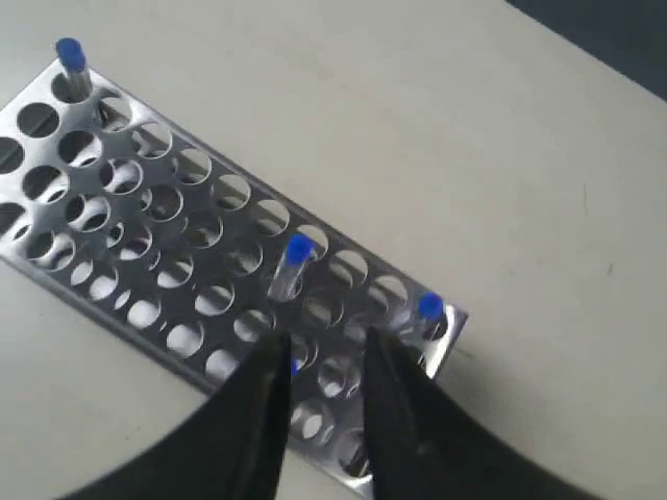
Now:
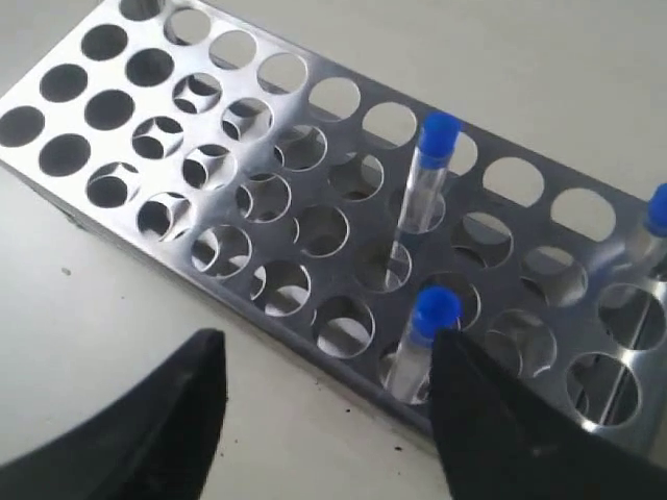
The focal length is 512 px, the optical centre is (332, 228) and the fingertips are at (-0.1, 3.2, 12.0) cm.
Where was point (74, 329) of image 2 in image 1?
out of view
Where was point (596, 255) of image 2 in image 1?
[393, 322]
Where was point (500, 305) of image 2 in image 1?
[330, 353]
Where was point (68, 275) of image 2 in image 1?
out of view
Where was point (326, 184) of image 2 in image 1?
[220, 260]
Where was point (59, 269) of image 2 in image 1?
out of view
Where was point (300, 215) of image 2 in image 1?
[199, 281]
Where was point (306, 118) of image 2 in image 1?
[208, 205]
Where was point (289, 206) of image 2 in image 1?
[191, 275]
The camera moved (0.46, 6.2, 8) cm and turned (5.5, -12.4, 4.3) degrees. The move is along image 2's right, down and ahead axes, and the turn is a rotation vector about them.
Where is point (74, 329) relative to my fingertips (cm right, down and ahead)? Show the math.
Match in image 1: out of view, so can't triangulate
Estimated depth ~ 26.6 cm
Right of the camera ~ -13.2 cm
Down from the camera ~ 5.2 cm
Offset = (right, down, depth) - fingertips = (-13.2, 5.2, 26.6) - (-0.1, 3.2, 12.0) = (-13.1, 2.0, 14.6) cm
Between the fingers? no
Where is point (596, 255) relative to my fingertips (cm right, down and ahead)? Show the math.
Match in image 1: (393, 322)
Lens distortion: small
Without the rotation = (393, 322) rotated by (-5.5, 12.4, -4.3) degrees = (523, 371)
Parallax in y = 371 - 255 = 116 px
Pixels from centre = 371 - 228 = 143 px
Depth = (focal length * move down - pixels from centre * move ahead) / parallax = (512 * 6.2 - 143 * 8) / 116 = (3174.4 - 1144) / 116 = 2030.4 / 116 = 17.5 cm
Right of the camera = (x - centre x) * depth / focal length = (596 - 332) * 17.5 / 512 = 9.0 cm
Down from the camera = (y - centre y) * depth / focal length = (255 - 228) * 17.5 / 512 = 0.9 cm
Offset = (right, down, depth) - fingertips = (9.0, 0.9, 17.5) - (-0.1, 3.2, 12.0) = (9.1, -2.3, 5.5) cm
Between the fingers? no
